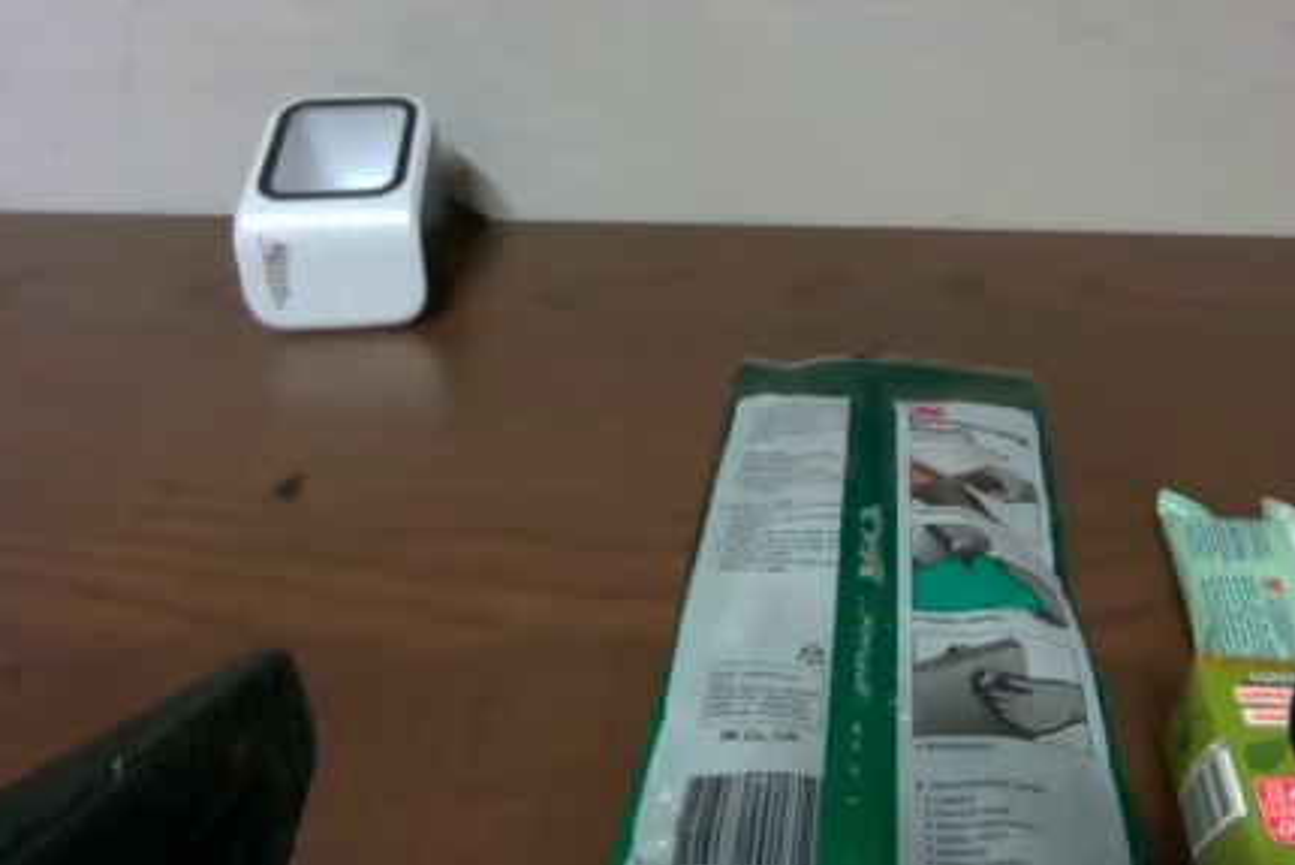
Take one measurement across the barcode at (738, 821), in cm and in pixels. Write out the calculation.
Physical span ≈ 3.5 cm
Edges: (679, 821), (814, 821)
Span in pixels = 814 − 679 = 135 px
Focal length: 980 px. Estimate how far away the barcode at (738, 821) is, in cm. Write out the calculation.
Distance = focal length × physical span / span in pixels = 980 × 3.5 / 135 = 25.4 cm
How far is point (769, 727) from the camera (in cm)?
27.6
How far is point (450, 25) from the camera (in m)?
0.564
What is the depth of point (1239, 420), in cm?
44.3
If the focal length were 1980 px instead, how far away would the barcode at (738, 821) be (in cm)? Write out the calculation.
Distance = focal length × physical span / span in pixels = 1980 × 3.5 / 135 = 51.3 cm
